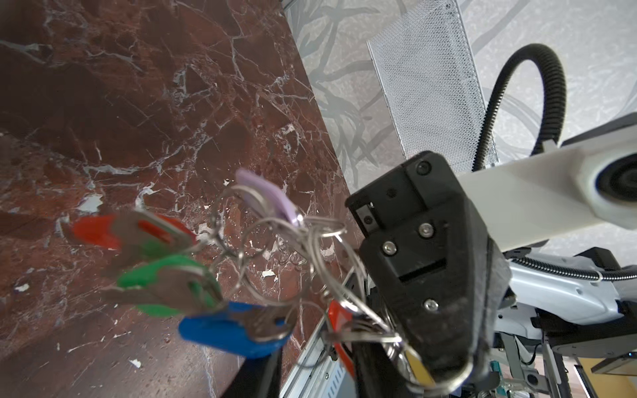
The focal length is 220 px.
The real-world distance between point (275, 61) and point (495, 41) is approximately 50.6 cm.
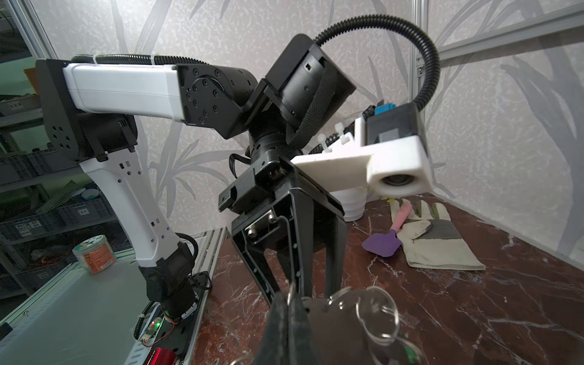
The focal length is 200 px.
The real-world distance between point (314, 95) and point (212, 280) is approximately 50.8 cm.
